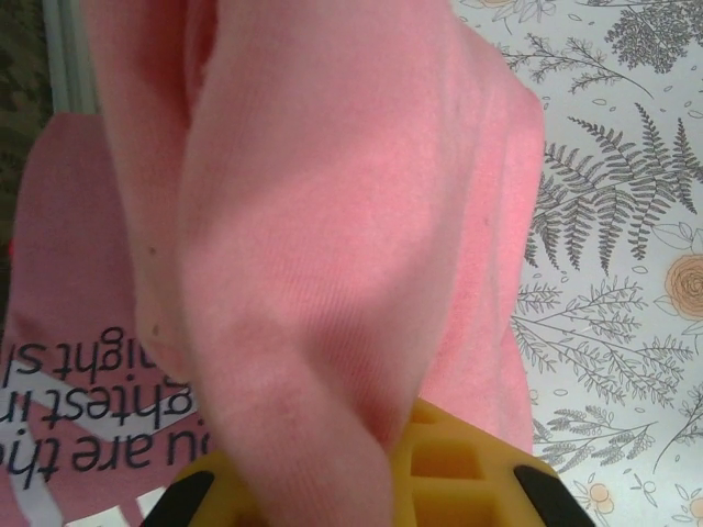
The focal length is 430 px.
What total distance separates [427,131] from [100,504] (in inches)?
7.97

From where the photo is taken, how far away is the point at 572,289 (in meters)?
0.26

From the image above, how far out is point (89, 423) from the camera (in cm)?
18.6

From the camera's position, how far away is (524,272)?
0.867 feet

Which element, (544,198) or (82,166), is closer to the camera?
(82,166)

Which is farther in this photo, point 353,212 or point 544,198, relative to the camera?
point 544,198

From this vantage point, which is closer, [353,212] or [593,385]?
[353,212]

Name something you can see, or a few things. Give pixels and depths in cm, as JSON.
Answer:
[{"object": "lettered dusty-red t-shirt", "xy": [77, 385], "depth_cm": 19.2}, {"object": "folded salmon-pink t-shirt", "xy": [328, 219], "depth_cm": 6.2}]

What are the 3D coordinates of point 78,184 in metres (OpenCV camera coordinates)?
(-0.133, -0.038, 0.203)

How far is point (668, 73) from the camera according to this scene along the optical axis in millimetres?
272

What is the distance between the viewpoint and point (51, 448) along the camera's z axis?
0.598 ft

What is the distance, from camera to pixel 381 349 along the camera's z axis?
0.07 metres

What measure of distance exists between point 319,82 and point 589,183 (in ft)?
0.84

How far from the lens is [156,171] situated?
6.5 cm

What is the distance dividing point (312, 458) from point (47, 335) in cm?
20.0

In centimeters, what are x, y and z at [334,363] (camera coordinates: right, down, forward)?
(-0.3, 1.5, 6.3)

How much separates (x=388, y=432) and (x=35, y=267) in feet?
0.67

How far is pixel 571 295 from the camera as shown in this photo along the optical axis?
0.26 m
